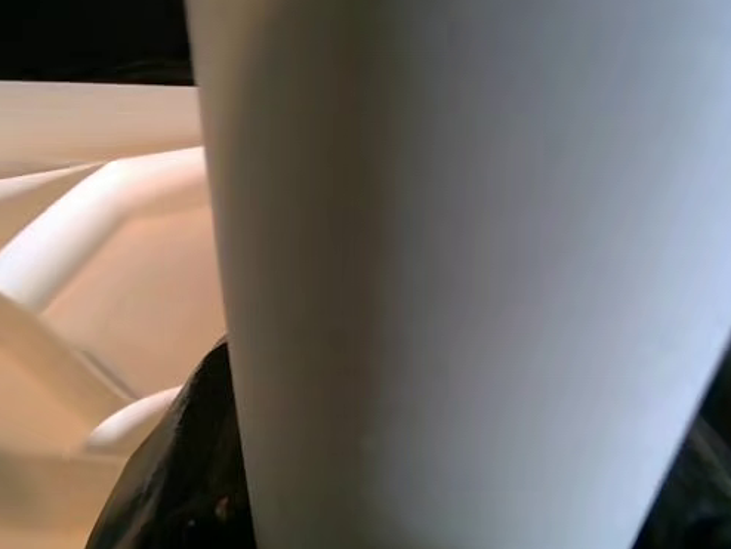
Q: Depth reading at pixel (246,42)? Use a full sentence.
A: The estimated depth of pixel (246,42) from the camera is 46 millimeters.
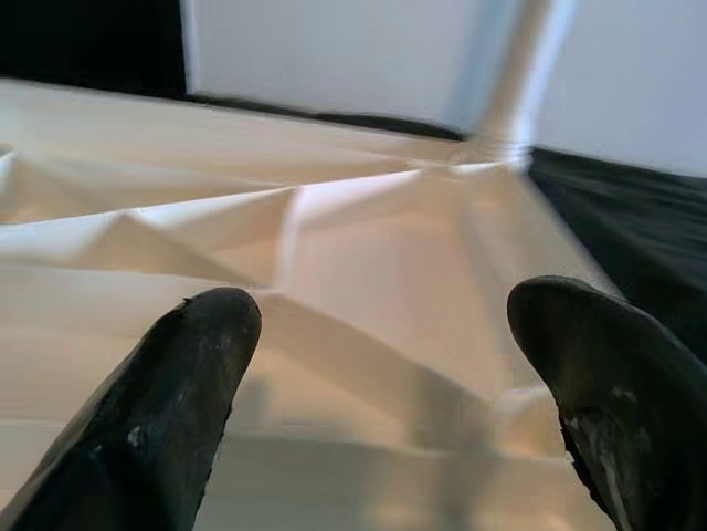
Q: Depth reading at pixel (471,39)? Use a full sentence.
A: The estimated depth of pixel (471,39) from the camera is 449 millimeters.
